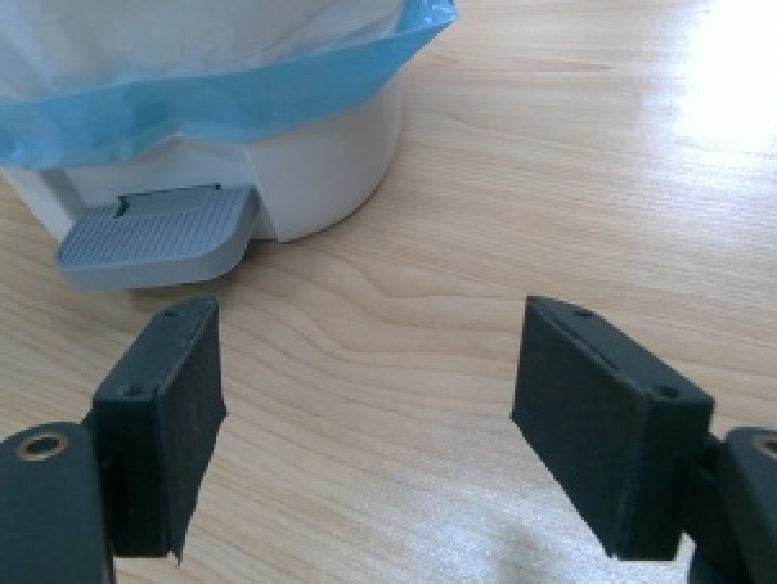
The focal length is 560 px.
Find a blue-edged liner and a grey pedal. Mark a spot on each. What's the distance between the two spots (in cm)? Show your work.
Blue-edged liner: at (96, 127), depth ≈ 16.3 cm
Grey pedal: at (163, 237), depth ≈ 18.4 cm
Gap across the image ≈ 3.3 cm
Depth gap = 18.4 − 16.3 = 2.1 cm
Total distance = √(gap across the image² + depth gap²) = √(3.3² + 2.1²) = 3.9 cm
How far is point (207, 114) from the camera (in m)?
0.16
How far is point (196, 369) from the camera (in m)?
0.09
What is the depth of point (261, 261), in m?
0.21
